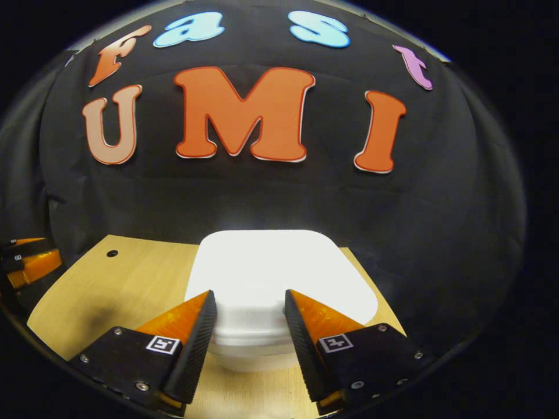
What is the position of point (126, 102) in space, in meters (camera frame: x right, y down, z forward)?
(-0.401, -0.355, 0.294)

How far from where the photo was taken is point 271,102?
0.37 metres

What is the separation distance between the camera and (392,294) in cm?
71.6

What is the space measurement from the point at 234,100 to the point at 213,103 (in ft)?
0.16

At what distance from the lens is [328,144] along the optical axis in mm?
456

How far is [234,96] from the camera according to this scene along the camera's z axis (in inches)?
13.88

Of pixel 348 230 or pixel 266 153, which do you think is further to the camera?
pixel 348 230

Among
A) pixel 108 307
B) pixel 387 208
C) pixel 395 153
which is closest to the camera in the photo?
pixel 108 307

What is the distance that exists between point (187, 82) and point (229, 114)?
152 millimetres

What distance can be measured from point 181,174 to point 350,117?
496 mm

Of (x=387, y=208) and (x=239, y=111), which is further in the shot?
(x=387, y=208)

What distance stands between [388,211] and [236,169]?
55.0 centimetres

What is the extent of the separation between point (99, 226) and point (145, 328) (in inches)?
32.37

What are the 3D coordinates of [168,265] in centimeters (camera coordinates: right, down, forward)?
(-35.3, 20.9, 49.9)

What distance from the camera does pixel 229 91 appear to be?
34.2 cm

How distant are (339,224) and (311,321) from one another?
0.56 meters

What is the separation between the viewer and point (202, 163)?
448 millimetres

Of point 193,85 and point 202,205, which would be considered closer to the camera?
point 193,85

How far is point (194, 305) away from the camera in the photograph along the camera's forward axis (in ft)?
0.35

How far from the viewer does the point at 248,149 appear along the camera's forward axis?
0.44m

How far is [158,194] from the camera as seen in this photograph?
1.584 ft

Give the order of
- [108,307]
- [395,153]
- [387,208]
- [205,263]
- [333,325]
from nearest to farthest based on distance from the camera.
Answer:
1. [333,325]
2. [205,263]
3. [108,307]
4. [395,153]
5. [387,208]

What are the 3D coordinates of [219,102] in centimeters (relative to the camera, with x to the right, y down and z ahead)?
(-12.7, -29.0, 35.6)
